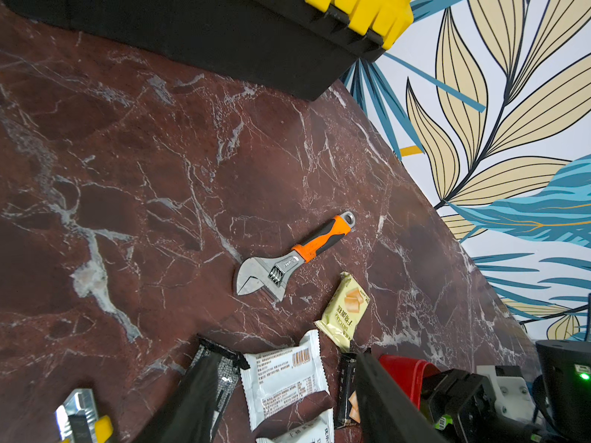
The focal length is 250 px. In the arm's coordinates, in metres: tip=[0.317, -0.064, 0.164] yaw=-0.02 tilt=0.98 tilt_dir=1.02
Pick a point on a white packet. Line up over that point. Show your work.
White packet: pixel (284, 380)
Going straight down, the gripper lands at: (176, 337)
Gap right in the image ≈ 0.098 m
Gap up in the image ≈ -0.038 m
Image right, in the arm's axes = (cos(yaw), sin(yaw)) = (cos(-0.02), sin(-0.02)) = (1.000, -0.020)
Image up, in the arm's axes = (-sin(yaw), cos(yaw)) = (0.020, 1.000)
Move = gap right * image right + gap up * image up = 0.098 * (1.000, -0.020) + (-0.038) * (0.020, 1.000) = (0.097, -0.040) m
Goal = tip + move = (0.317, -0.064) + (0.097, -0.040) = (0.414, -0.104) m
Distance to move = sqrt(0.097^2 + (-0.040)^2) = 0.105 m
Lined up before moving (within 0.02 m)? 0.105 >= 0.02, so no
